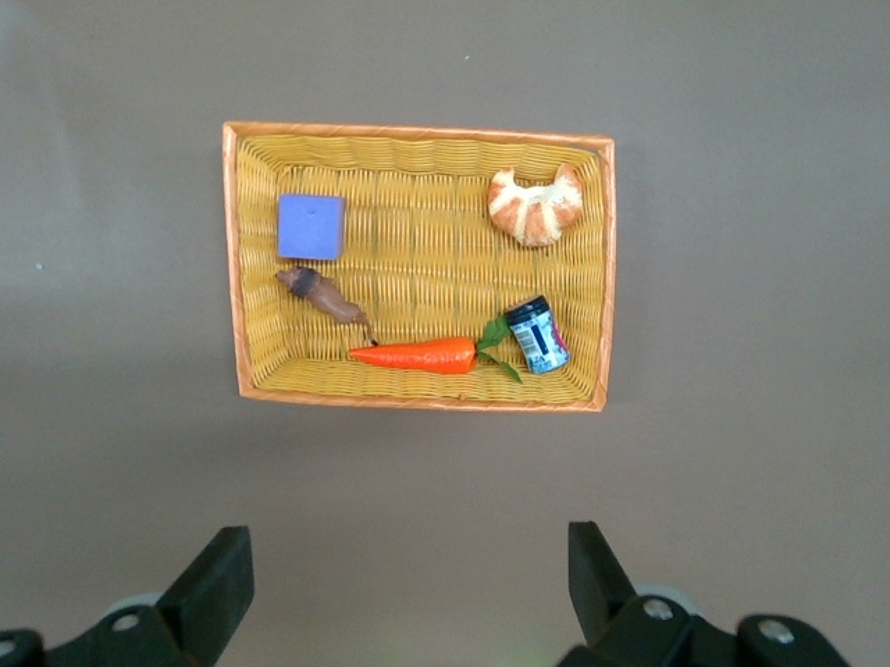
**Where is the purple cube at (310, 221) left-right relative to the gripper fingers, and how far? (in centimeters)**
12.4 to the left

**The croissant at (533, 214) left of the gripper? Yes or no?**
no

**Measured only along the gripper's pointing direction, how far away from the fingertips is the purple cube at (310, 221)? (in centimeters)**
39.9

**Distance the end effector must still advance to come level with the croissant at (533, 214)? (in centimeters)**
41.3

